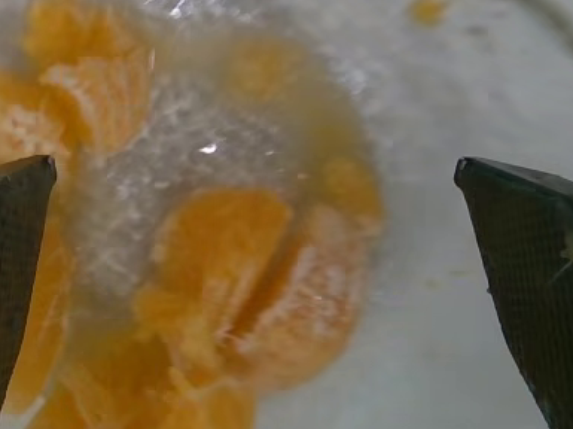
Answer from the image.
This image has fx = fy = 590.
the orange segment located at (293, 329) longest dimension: 0.046 m
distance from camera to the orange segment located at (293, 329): 0.141 m
